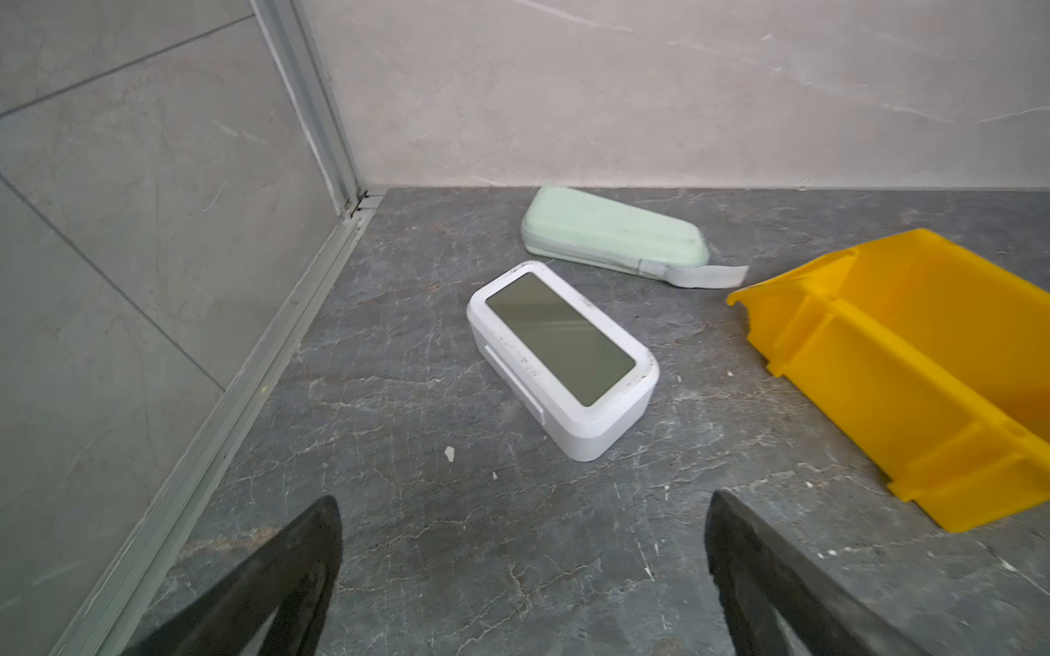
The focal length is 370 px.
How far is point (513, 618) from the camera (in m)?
0.190
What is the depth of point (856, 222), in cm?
40.1
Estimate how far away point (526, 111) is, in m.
0.454
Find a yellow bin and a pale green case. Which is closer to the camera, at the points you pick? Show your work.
Yellow bin: at (894, 345), depth ≈ 20.0 cm
Pale green case: at (585, 228), depth ≈ 34.6 cm
Depths: 20.0 < 34.6
Closer: yellow bin
